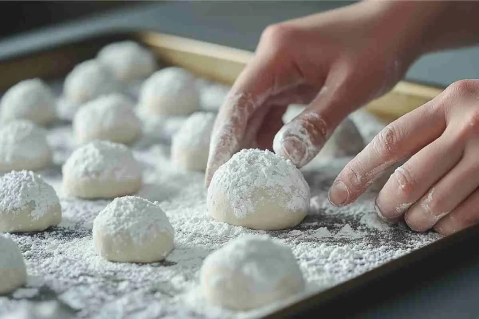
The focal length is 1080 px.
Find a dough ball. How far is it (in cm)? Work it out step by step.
Location: (250, 273)
Edge pixels: (200, 279), (299, 267)
Size in pixels = sqrt((299 - 200)^2 + (279 - 267)^2) = 100 px
True size ≈ 4.2 cm
Depth = focal length * true size / size in pixels = 1080 * 4.2 / 100 = 45.4 cm
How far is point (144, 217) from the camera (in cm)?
51.1
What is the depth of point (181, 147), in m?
0.64
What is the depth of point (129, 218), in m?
0.51
